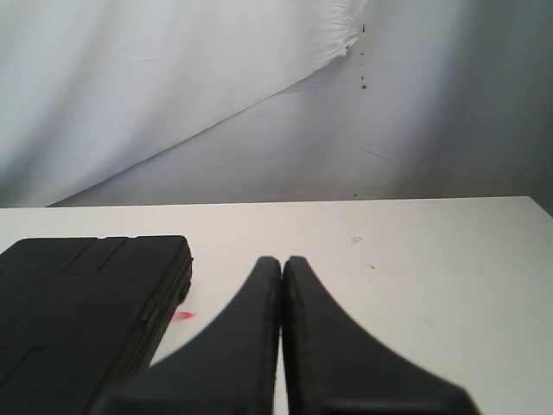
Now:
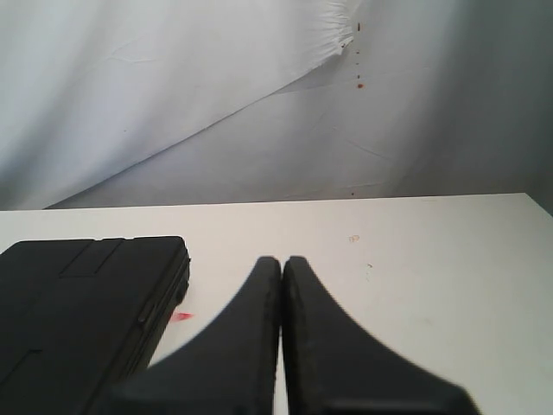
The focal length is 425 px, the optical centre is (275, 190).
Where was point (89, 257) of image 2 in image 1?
[92, 255]
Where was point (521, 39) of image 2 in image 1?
[526, 41]
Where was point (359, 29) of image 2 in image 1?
[363, 31]
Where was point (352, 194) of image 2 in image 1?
[355, 195]
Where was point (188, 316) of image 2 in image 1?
[190, 315]
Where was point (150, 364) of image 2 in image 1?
[151, 363]
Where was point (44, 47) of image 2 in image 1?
[49, 45]
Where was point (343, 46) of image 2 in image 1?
[347, 47]
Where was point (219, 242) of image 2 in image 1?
[221, 242]
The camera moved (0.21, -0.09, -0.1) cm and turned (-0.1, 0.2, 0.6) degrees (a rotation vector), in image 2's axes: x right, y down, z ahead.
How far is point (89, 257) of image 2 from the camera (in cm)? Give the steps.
Match in image 1: (92, 255)
Lens distortion: small
Without the rotation = (92, 255) rotated by (0.1, -0.2, -0.6) degrees = (91, 256)
Disparity in x = 91 - 89 = 2 px, too small to triangulate
Estimated depth: about 48.5 cm
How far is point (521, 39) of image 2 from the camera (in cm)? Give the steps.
Match in image 1: (526, 41)
Lens distortion: small
Without the rotation = (526, 41) rotated by (0.1, -0.2, -0.6) degrees = (523, 38)
Disparity in x = 523 - 521 = 2 px, too small to triangulate
Estimated depth: about 81.1 cm
